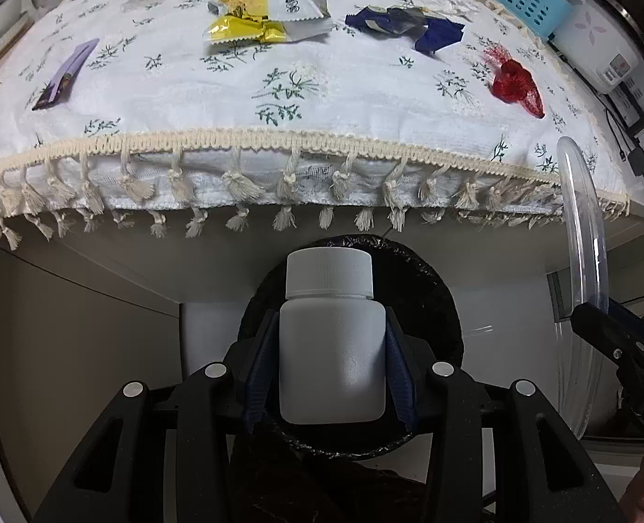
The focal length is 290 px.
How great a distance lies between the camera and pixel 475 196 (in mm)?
182

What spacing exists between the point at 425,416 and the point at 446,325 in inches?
12.64

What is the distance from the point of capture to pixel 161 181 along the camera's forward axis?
141 millimetres

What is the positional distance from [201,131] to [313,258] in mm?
85

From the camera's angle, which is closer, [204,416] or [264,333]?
[204,416]

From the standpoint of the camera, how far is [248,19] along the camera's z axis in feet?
0.46

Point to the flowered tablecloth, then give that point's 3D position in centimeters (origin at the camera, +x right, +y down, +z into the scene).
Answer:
(283, 121), at (-1.9, -6.9, 12.9)

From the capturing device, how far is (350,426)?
364 millimetres

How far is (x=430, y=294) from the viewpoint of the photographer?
14.59 inches

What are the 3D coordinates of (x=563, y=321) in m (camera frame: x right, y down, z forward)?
(1.277, 0.338, 1.091)

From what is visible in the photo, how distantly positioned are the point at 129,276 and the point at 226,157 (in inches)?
17.59

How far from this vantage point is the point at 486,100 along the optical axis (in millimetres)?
171

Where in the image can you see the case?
[582, 223]

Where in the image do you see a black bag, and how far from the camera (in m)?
(441, 311), 0.358 m

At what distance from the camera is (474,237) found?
0.38 meters

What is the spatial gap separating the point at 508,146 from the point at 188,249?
1.177 feet

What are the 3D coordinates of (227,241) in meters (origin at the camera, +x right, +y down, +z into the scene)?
(-0.113, -0.024, 0.327)

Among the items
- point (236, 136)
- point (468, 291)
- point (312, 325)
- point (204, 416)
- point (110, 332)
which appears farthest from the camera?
point (468, 291)

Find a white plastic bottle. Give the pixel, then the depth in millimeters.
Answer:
(331, 353), 96 millimeters

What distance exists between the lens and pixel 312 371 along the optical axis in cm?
9.5

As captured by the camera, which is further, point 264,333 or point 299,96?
point 299,96
